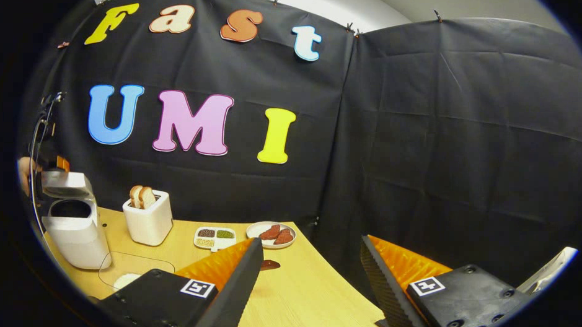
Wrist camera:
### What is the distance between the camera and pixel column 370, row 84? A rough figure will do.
Approx. 95 cm.

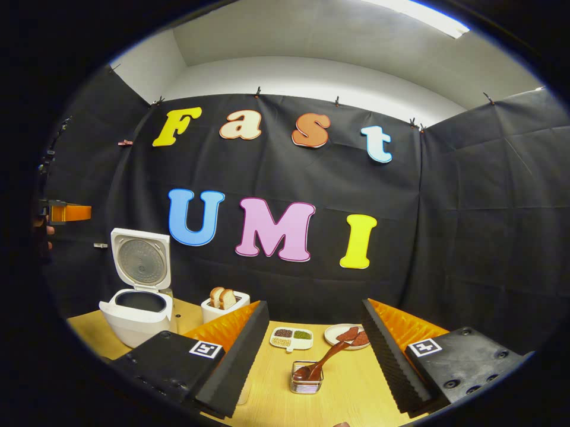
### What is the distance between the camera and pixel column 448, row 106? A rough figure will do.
Approx. 124 cm.

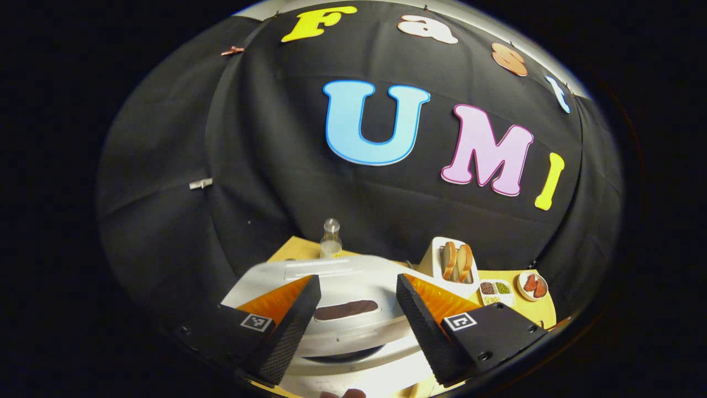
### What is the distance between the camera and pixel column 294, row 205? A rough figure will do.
Approx. 64 cm.

